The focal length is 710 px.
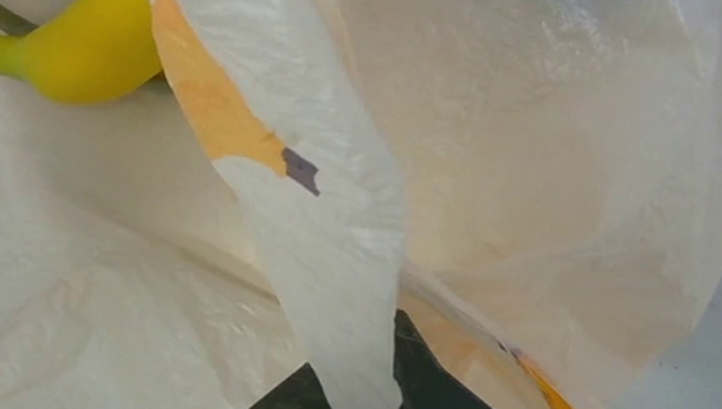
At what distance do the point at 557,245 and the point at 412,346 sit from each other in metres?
0.121

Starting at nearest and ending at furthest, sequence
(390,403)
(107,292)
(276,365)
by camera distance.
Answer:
(390,403) < (276,365) < (107,292)

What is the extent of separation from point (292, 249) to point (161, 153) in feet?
0.609

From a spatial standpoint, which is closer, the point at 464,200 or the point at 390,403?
the point at 390,403

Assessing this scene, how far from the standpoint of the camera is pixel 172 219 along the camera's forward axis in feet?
0.907

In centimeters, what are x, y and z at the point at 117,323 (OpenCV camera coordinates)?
(-9.8, 4.8, 28.6)

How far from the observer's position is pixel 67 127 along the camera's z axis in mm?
294

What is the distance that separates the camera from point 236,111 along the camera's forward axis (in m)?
0.108

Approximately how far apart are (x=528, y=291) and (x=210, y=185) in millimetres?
122

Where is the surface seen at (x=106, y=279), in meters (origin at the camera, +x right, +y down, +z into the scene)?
(-0.104, 0.031, 0.291)

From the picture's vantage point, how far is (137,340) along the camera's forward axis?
0.282m

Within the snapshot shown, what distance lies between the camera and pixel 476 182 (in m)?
0.233

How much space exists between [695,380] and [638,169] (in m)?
0.068

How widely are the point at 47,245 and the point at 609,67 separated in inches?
9.27

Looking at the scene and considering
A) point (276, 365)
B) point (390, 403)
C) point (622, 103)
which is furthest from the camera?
point (276, 365)

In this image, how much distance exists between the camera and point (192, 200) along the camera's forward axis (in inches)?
10.62

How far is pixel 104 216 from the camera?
29.3 cm

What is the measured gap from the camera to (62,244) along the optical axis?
0.301 m

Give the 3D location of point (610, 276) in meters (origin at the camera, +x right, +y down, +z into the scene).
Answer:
(0.078, 0.022, 0.215)

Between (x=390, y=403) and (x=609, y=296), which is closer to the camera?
(x=390, y=403)

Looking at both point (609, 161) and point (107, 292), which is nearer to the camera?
point (609, 161)

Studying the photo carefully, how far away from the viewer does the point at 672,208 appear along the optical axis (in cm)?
20.8

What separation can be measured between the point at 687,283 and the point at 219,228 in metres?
0.163
